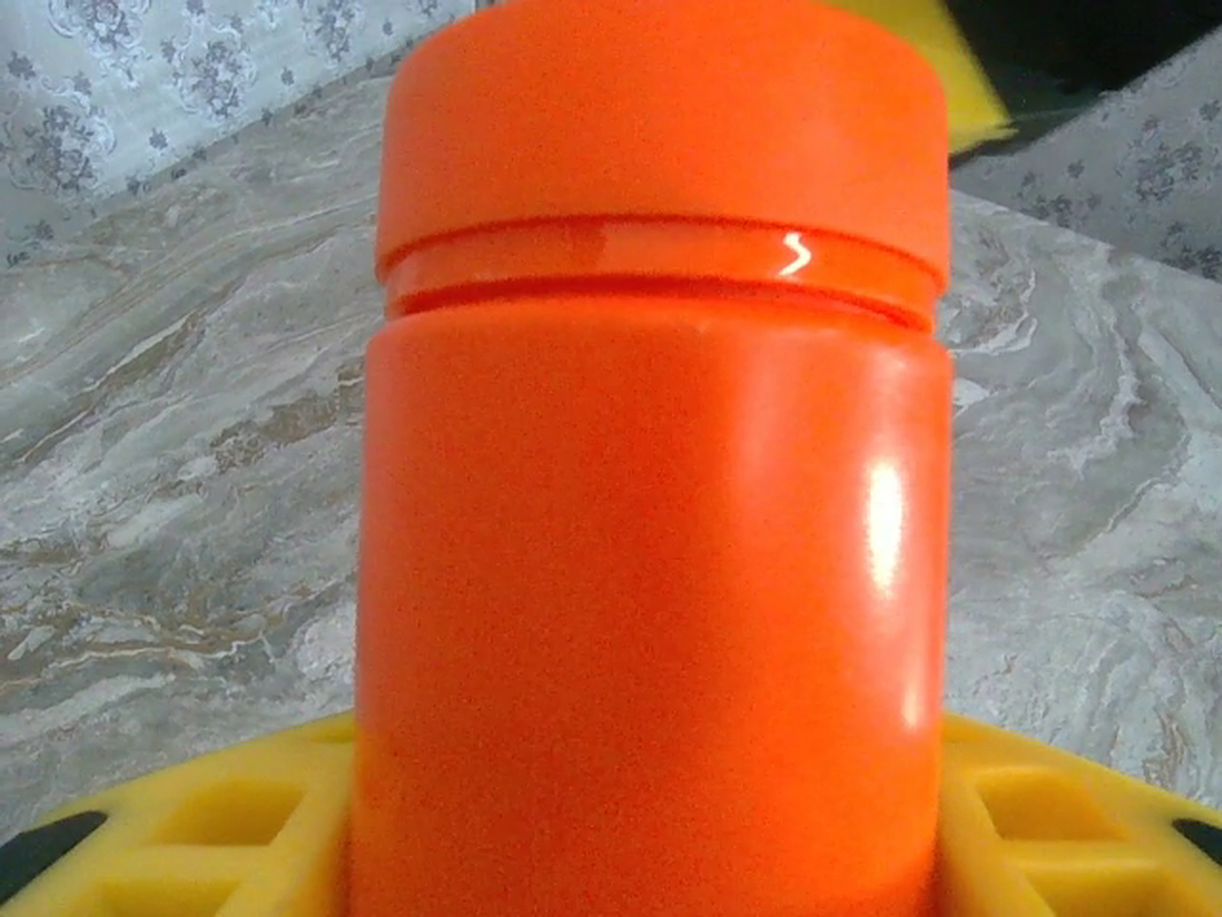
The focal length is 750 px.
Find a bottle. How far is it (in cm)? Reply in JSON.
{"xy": [659, 396], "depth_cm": 5.1}
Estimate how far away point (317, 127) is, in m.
0.540
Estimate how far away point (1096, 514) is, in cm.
38.3
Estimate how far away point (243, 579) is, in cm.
31.2
